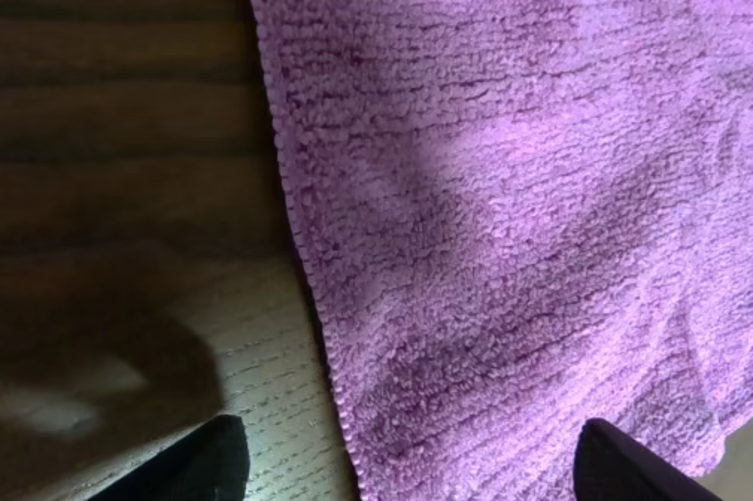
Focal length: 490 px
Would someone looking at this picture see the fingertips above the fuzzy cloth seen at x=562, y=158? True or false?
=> False.
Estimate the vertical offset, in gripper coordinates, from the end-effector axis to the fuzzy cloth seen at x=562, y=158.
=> 0.039 m up.
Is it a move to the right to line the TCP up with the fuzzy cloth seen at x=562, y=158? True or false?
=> True.
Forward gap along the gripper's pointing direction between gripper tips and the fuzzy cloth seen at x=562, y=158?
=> 0.070 m.
